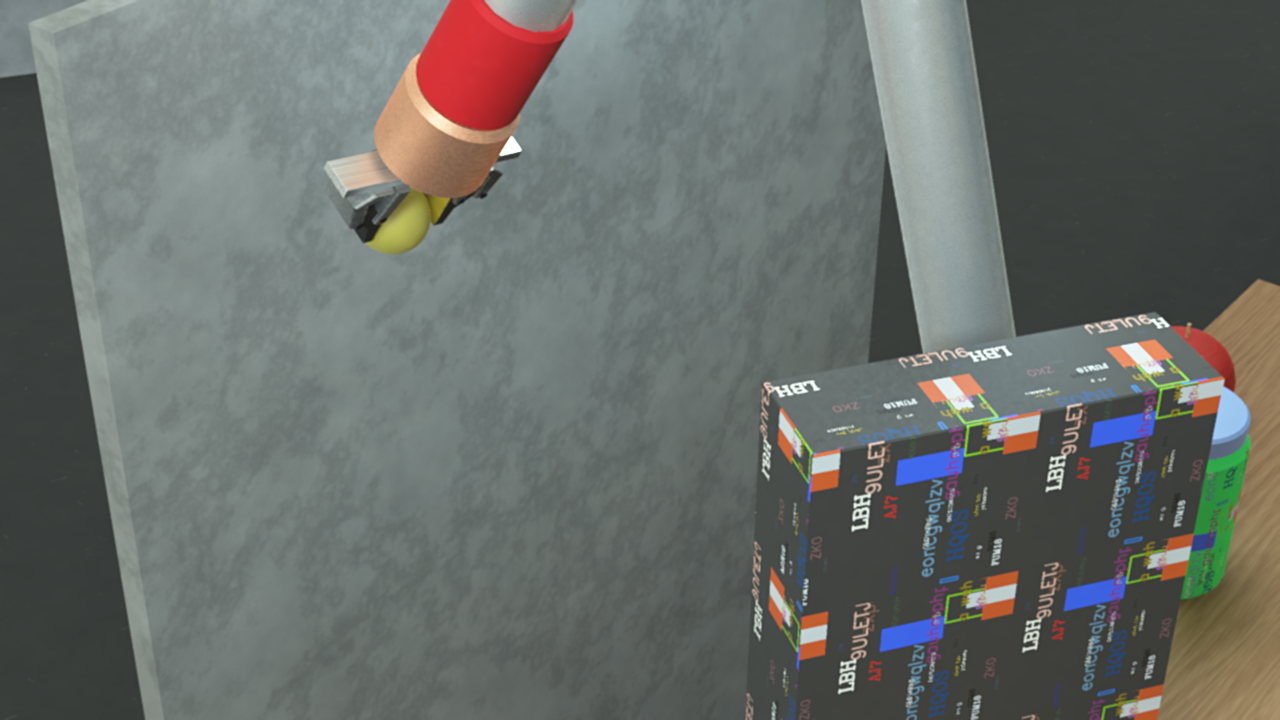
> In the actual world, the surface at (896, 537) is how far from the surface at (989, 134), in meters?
2.78
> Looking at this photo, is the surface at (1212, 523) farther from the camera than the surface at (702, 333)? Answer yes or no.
no
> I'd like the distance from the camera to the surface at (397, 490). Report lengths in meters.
1.37
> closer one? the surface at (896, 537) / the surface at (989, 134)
surface at (896, 537)
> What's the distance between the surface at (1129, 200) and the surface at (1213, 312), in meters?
0.36
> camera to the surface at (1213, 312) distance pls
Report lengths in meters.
3.08
